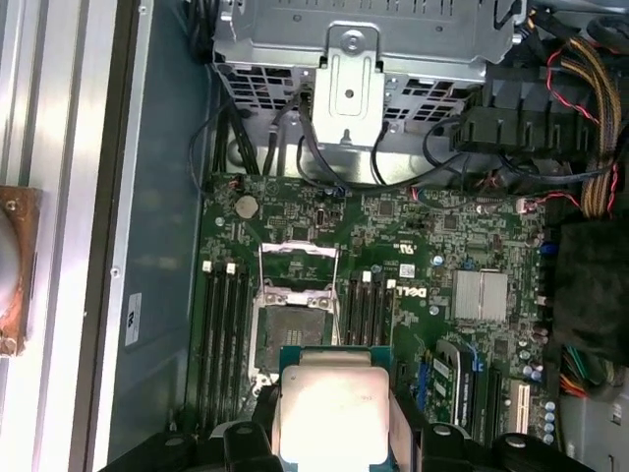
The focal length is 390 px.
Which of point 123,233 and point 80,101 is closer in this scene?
point 123,233

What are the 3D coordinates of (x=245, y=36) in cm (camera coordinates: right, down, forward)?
(-4.2, -12.6, 23.9)

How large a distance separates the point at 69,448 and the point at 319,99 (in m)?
0.248

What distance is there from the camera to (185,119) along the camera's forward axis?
0.288 meters

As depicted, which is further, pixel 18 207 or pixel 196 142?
pixel 18 207

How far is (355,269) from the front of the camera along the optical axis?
0.343 metres

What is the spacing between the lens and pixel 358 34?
0.269 m

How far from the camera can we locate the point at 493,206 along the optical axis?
34.5 cm

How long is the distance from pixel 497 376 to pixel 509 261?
0.330 ft

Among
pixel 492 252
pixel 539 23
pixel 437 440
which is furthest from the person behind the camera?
pixel 492 252

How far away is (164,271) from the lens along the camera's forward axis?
0.902 feet

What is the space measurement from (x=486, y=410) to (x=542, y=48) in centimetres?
28.6

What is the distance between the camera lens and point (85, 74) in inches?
14.72

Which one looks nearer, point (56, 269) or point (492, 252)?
point (492, 252)

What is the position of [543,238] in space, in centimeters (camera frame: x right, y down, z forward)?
(20.3, -0.3, 33.9)

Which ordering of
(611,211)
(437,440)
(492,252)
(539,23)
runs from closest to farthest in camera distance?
1. (437,440)
2. (539,23)
3. (611,211)
4. (492,252)

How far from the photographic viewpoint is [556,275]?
1.035ft

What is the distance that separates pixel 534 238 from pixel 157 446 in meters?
0.339

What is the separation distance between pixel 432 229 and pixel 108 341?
0.868 ft

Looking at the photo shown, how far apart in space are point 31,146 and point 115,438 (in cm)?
30.5

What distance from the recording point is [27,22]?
0.375 meters

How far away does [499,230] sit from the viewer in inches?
13.57

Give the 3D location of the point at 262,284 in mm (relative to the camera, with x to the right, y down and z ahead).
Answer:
(-43, 37, 335)
